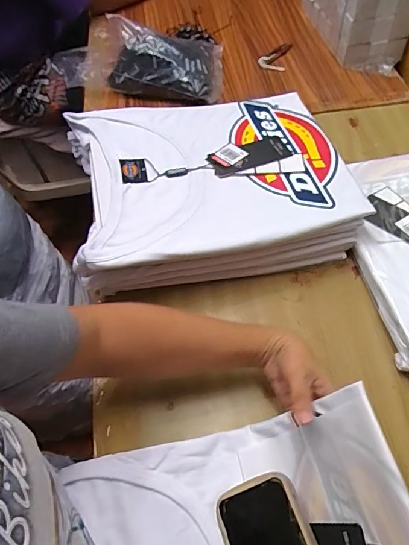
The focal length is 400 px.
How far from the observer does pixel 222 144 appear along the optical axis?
1.904 feet

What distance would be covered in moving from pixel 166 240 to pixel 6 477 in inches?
11.26

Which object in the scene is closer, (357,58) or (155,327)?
(155,327)

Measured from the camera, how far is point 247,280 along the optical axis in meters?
0.528

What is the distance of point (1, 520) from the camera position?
0.218 metres

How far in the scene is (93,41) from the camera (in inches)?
30.88

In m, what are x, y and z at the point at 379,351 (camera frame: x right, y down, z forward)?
(0.203, 0.092, 0.469)

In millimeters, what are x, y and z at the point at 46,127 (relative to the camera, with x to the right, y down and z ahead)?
(-447, -409, 1139)

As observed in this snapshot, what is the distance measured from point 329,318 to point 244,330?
13.8cm

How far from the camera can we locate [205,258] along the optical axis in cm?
48.7

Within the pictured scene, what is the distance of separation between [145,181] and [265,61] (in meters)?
0.500

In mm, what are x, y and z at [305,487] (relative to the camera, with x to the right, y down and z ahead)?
(89, 189, 355)

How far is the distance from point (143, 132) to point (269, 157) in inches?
7.25

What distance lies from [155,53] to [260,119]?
0.274 meters

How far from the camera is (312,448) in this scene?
357 mm

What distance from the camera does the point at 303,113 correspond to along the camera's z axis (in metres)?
0.600

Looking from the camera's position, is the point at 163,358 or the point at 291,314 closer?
the point at 163,358

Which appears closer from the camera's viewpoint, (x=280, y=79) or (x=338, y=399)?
(x=338, y=399)

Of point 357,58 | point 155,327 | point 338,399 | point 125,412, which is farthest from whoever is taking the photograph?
point 357,58

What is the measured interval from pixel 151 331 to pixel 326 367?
217 mm

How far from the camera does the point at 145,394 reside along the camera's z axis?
459 mm

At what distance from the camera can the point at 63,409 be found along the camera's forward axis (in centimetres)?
106.9

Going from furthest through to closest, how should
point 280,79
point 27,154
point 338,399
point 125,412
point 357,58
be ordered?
point 27,154, point 280,79, point 357,58, point 125,412, point 338,399
